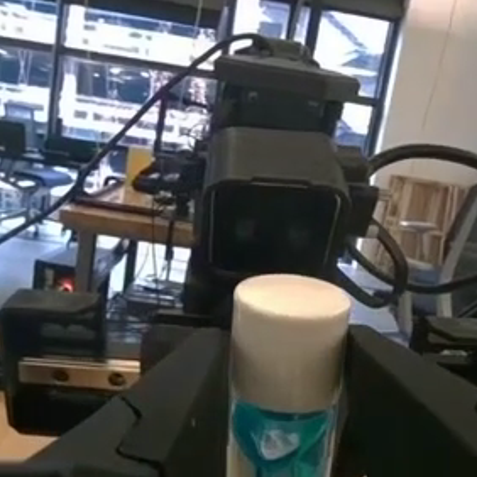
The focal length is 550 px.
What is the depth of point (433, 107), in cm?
433.0
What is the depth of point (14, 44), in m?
4.24
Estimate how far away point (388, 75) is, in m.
4.40
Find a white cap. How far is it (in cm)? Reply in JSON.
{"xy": [291, 308], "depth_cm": 10.0}
